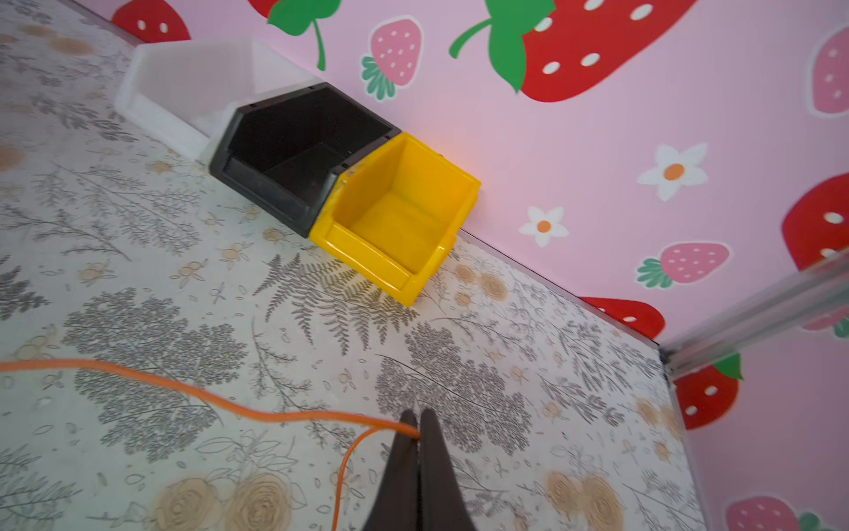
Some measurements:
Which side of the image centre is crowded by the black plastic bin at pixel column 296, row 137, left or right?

left

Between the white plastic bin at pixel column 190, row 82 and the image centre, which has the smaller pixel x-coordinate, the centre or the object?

the object

